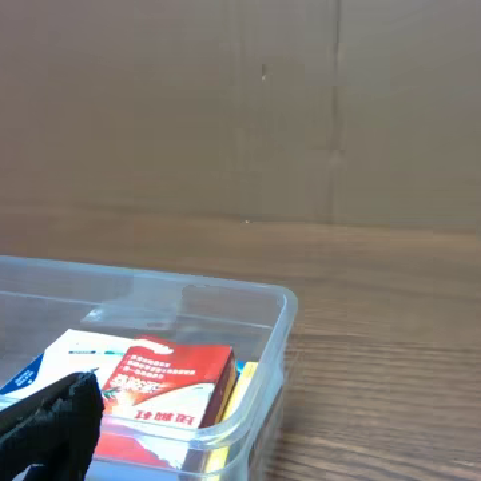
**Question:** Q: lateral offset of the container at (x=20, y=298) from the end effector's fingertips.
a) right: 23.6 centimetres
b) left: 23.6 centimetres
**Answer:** b)

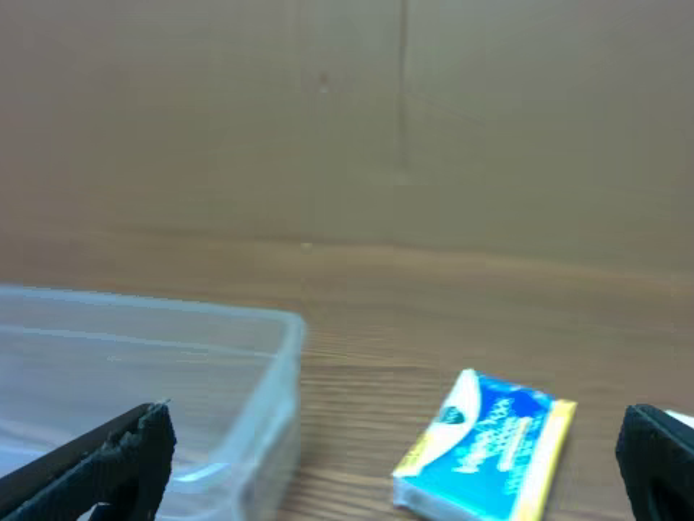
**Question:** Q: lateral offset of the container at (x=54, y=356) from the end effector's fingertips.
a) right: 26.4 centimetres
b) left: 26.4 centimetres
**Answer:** b)

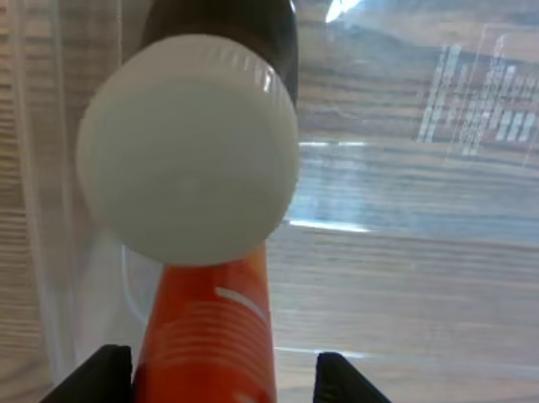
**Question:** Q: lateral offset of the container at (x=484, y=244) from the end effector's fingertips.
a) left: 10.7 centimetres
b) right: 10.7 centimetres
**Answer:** b)

